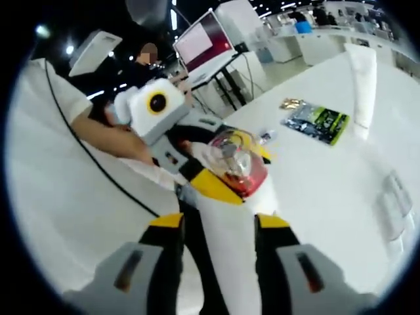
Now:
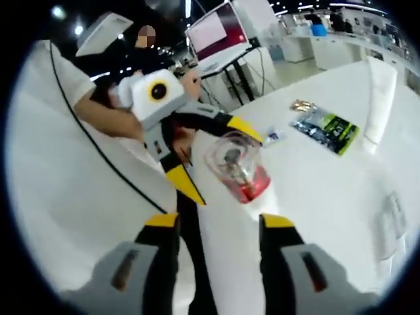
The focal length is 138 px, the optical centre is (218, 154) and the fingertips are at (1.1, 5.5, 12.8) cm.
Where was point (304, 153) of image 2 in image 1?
[297, 149]
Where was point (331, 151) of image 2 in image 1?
[323, 143]
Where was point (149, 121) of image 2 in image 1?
[150, 135]
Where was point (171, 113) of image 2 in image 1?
[173, 126]
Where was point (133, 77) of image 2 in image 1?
[128, 91]
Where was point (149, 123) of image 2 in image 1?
[151, 138]
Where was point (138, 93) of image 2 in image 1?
[136, 107]
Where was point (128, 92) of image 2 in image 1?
[125, 107]
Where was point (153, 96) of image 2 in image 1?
[152, 108]
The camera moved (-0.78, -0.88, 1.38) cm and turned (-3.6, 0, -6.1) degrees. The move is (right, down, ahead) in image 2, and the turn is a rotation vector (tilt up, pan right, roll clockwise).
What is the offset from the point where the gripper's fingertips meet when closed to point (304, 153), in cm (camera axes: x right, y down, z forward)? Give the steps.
Same point in image 1: (297, 149)
Lens distortion: too large to triangulate
Depth ≈ 24.3 cm
Right of the camera ≈ 17.5 cm
Down from the camera ≈ -0.1 cm
From the fingertips = (right, down, depth) − fingertips = (17.5, -0.1, 24.3) − (1.1, 5.5, 12.8) = (16.4, -5.6, 11.5) cm
Would the fingertips close on that exact spot? no
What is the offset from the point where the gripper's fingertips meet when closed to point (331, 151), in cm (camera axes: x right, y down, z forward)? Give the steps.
Same point in image 1: (323, 143)
Lens distortion: too large to triangulate
Depth ≈ 21.0 cm
Right of the camera ≈ 22.8 cm
Down from the camera ≈ -0.5 cm
From the fingertips = (right, down, depth) − fingertips = (22.8, -0.5, 21.0) − (1.1, 5.5, 12.8) = (21.7, -6.0, 8.2) cm
Would the fingertips close on that exact spot? no
